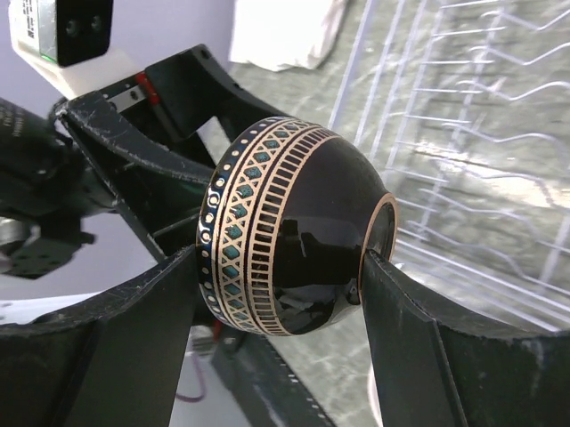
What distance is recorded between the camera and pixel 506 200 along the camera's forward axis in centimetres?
32.4

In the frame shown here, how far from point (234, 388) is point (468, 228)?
43.4 centimetres

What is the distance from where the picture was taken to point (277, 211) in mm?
133

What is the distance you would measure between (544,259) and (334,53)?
374mm

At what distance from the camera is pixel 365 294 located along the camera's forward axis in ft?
0.414

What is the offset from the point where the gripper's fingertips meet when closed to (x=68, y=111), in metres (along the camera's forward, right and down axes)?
(0.010, -0.098, -0.065)

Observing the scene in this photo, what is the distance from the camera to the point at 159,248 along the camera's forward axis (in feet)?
0.632

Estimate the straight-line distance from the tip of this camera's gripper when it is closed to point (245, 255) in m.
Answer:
0.020

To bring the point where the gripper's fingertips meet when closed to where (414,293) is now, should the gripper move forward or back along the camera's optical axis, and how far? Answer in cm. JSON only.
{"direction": "back", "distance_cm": 5.6}

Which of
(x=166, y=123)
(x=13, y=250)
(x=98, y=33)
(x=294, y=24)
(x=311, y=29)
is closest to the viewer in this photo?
(x=98, y=33)

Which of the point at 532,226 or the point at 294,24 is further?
the point at 294,24

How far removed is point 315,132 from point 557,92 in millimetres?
278

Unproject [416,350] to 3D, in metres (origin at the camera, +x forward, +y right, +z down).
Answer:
(0.073, 0.026, 0.029)

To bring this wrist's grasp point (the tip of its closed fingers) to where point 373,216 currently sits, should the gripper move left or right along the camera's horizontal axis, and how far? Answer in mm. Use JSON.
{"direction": "right", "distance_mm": 40}

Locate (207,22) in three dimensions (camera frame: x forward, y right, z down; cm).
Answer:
(68.4, -16.7, -37.2)

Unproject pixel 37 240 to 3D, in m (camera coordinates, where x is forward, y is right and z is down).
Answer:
(0.257, -0.189, 0.021)

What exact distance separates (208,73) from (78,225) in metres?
0.162

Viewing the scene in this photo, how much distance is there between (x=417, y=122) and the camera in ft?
1.307

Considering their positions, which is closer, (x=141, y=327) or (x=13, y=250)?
(x=141, y=327)

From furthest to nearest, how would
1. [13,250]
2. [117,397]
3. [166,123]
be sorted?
[13,250]
[166,123]
[117,397]

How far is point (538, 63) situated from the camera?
1.048ft

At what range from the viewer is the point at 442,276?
1.169ft

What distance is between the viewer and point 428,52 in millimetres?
399

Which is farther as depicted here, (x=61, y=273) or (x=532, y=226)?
(x=61, y=273)

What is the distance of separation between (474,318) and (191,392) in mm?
621

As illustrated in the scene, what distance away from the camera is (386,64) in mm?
438
